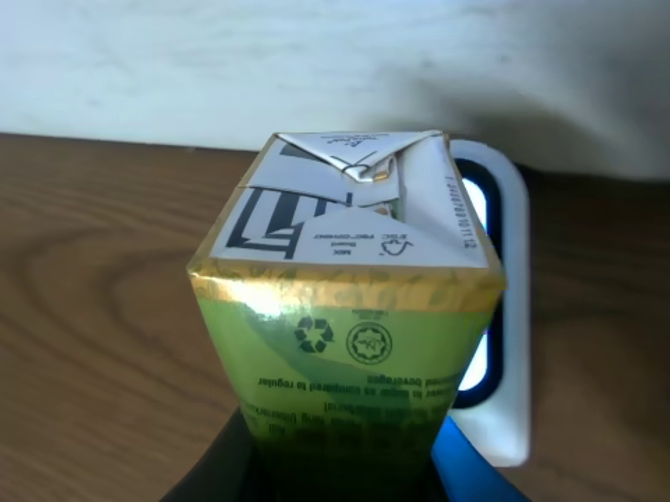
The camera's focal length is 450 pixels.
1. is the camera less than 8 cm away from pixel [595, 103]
No
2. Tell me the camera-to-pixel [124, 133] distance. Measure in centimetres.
Around 31.5 cm
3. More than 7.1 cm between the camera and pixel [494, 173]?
Yes
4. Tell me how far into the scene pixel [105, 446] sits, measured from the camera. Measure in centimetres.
Around 25.6 cm
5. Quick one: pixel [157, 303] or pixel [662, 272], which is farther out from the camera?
Pixel [157, 303]
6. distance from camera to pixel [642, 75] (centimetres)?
Around 16.3 cm
